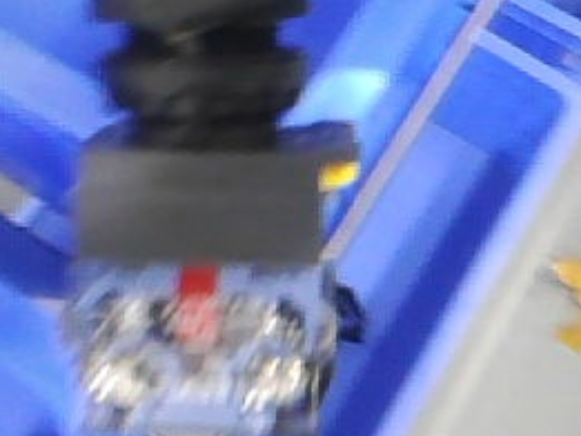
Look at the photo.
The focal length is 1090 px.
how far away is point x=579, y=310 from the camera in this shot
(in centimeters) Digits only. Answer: 120.4
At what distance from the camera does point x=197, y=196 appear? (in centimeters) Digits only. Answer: 18.1
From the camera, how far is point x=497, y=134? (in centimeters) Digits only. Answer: 103.9
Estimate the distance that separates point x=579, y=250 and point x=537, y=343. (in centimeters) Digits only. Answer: 12.0
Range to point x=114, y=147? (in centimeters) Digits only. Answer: 18.1
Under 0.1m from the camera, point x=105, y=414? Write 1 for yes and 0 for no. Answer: 0
